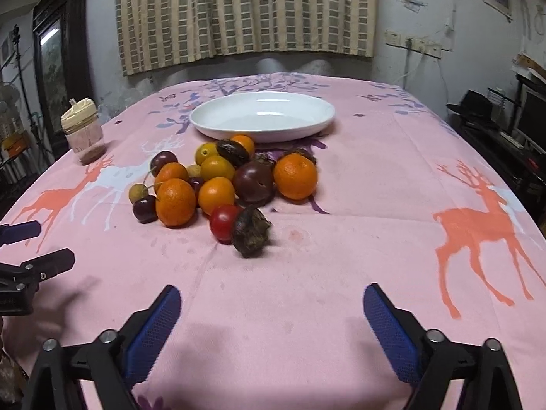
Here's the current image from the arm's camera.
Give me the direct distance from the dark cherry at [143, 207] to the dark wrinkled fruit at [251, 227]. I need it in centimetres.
Roughly 12.2cm.
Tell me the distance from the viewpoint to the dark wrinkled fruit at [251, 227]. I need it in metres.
Roughly 0.177m.
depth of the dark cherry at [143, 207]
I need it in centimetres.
Roughly 21.5cm.
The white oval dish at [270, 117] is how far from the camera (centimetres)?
Roughly 42.5cm.
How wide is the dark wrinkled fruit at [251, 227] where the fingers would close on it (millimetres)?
Roughly 32mm.
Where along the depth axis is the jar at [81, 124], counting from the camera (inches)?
Roughly 12.2in.
